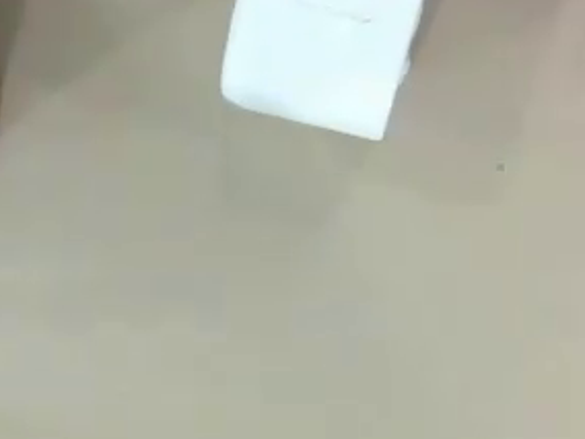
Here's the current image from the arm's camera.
(1) How far from the camera would you say point column 211, row 304 is? Tell me briefly.
Solution: The camera is 31.6 centimeters from point column 211, row 304.
(2) So how far is point column 149, row 110 from point column 211, row 304? Tell me briefly.
Solution: roughly 8.7 centimeters
(3) camera to point column 295, row 367 distance pls
Tell me briefly.
Solution: Looks like 31.7 centimeters.
(4) Please tell me the depth of point column 318, row 332 as seen from the camera. Tell me briefly.
Solution: Looks like 30.8 centimeters.
(5) Distance between point column 474, row 155 and point column 423, row 367 please
Tell me briefly.
Solution: approx 9.3 centimeters
(6) Find the distance between point column 38, row 369 and the camera. Tell me briefly.
Solution: Close to 35.8 centimeters.
(7) the camera and point column 149, row 110 less than 42 centimeters apart?
Solution: yes
(8) how far point column 318, row 332 from point column 295, row 367
Tell me briefly.
Solution: I'd say 2.1 centimeters.
